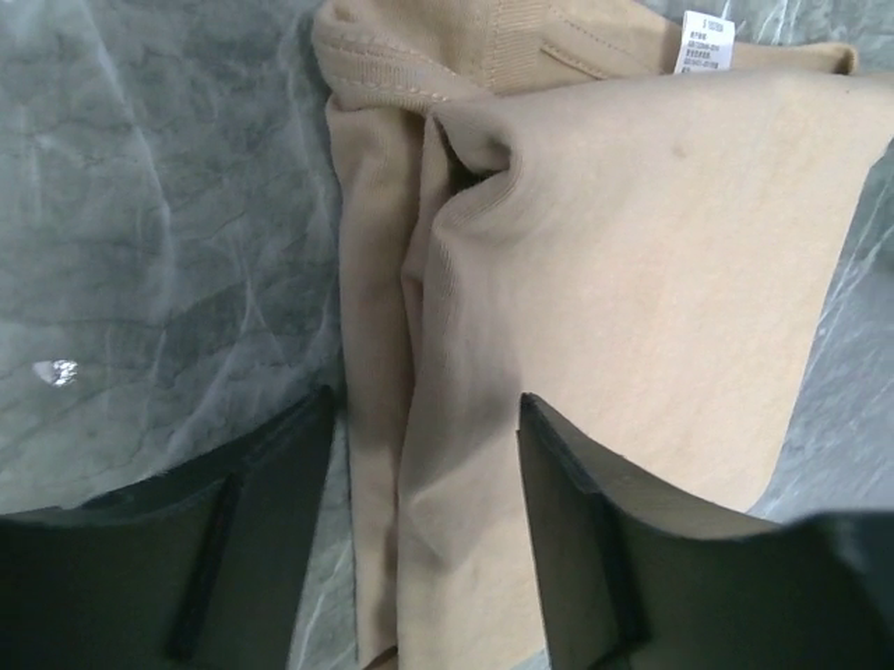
how much do we shift the wrist sideways to center the fingers on the tan cloth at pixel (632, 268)
2.5 inches right
Given the gripper's current pointing direction, how far ahead of the fingertips is the tan cloth?
About 1.7 inches
